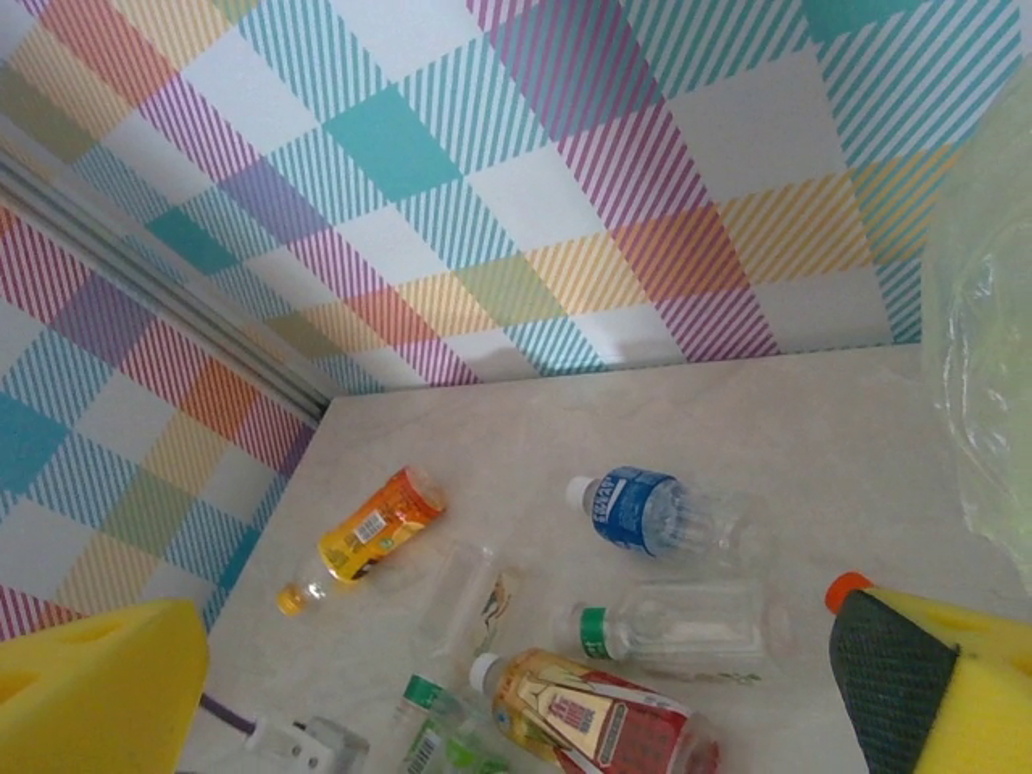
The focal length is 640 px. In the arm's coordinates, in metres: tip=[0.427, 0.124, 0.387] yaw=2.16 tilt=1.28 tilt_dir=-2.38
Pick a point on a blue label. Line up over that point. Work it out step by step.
Blue label: pixel (645, 513)
Going straight down, the gripper lands: below the image
Gap right in the image: about -0.072 m
Gap up in the image: about 0.218 m
Image right, in the arm's axes = (cos(yaw), sin(yaw)) = (cos(2.16), sin(2.16)) = (-0.556, 0.831)
Image up, in the arm's axes = (-sin(yaw), cos(yaw)) = (-0.831, -0.556)
Move = gap right * image right + gap up * image up = -0.072 * (-0.556, 0.831) + 0.218 * (-0.831, -0.556) = (-0.141, -0.181) m
New position = tip + move = (0.427, 0.124) + (-0.141, -0.181) = (0.286, -0.057) m
Distance to move = sqrt((-0.141)^2 + (-0.181)^2) = 0.229 m
Lined up already (within 0.02 m)? 0.229 >= 0.02, so no
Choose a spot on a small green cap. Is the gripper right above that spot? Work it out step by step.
Small green cap: pixel (594, 632)
Going straight down, the gripper lands: below the image
Gap right in the image: about -0.130 m
Gap up in the image: about 0.149 m
Image right, in the arm's axes = (cos(yaw), sin(yaw)) = (cos(2.16), sin(2.16)) = (-0.556, 0.831)
Image up, in the arm's axes = (-sin(yaw), cos(yaw)) = (-0.831, -0.556)
Move = gap right * image right + gap up * image up = -0.130 * (-0.556, 0.831) + 0.149 * (-0.831, -0.556) = (-0.052, -0.191) m
New position = tip + move = (0.427, 0.124) + (-0.052, -0.191) = (0.375, -0.067) m
Distance to move = sqrt((-0.052)^2 + (-0.191)^2) = 0.198 m
Lined up (within 0.02 m)? 0.198 >= 0.02, so no
